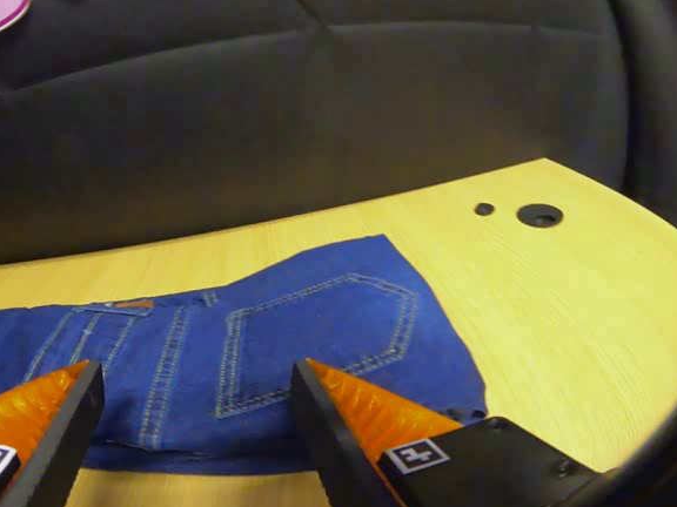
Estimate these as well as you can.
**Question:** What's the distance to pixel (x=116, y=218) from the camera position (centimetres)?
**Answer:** Around 37.5 centimetres.

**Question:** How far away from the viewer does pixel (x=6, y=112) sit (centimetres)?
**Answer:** 24.1 centimetres, roughly.

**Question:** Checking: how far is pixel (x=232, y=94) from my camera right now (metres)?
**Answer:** Depth: 0.323 metres.

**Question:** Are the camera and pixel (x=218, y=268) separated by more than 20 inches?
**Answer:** no

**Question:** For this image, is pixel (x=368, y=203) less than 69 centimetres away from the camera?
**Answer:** yes

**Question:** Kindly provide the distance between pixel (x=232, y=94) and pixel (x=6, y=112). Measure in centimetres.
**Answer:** Around 24.3 centimetres, point to point.

